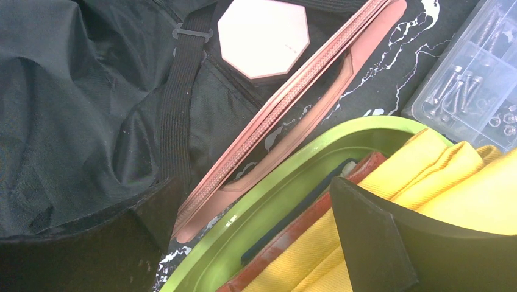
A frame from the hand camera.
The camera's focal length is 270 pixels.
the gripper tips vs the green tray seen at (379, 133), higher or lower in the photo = Lower
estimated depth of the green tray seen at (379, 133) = 7.2 inches
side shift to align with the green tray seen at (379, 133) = Right by 3.4 inches
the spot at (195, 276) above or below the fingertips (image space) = Below
